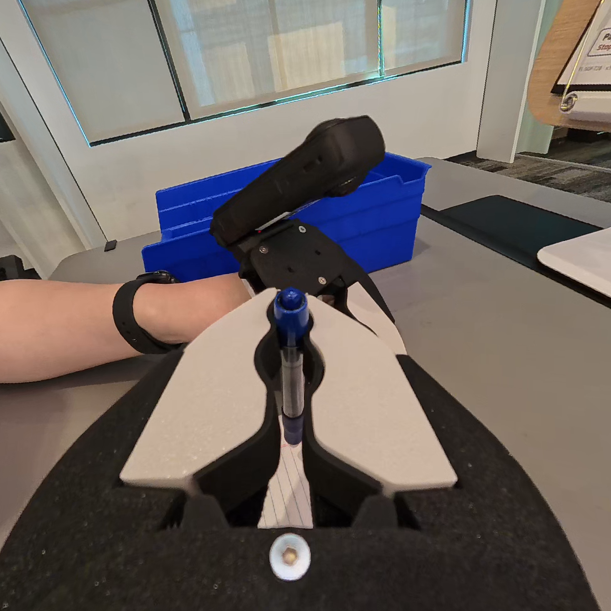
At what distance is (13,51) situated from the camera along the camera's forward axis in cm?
201.0

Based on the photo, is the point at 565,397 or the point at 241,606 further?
the point at 565,397

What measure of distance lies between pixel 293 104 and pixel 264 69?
30.0 cm

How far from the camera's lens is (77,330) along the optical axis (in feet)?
0.89

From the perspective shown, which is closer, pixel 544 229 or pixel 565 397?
pixel 565 397

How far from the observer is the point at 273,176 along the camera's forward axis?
177 millimetres

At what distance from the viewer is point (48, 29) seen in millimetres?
2064

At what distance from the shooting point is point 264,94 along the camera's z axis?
259.3 cm

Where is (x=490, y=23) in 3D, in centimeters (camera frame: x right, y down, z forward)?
(143.1, -217.9, 281.6)

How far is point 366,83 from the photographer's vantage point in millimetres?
2727

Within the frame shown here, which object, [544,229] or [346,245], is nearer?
[346,245]

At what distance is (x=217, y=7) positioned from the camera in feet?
7.48

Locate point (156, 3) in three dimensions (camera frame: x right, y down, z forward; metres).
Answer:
(-0.941, -1.872, 2.176)

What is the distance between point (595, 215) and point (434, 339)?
0.30 metres

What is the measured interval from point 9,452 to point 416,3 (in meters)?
3.50

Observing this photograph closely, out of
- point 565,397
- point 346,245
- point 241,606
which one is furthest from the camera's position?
point 346,245

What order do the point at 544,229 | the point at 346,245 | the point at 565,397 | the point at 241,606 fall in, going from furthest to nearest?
the point at 544,229
the point at 346,245
the point at 565,397
the point at 241,606

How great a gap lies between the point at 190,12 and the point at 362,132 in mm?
2860

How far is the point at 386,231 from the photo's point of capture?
14.17 inches

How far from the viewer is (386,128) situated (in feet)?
9.53

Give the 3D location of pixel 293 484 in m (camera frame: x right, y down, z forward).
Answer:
(-0.008, 0.109, 0.196)

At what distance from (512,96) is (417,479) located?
360.3 cm

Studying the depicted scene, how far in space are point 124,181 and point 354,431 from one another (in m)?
2.93
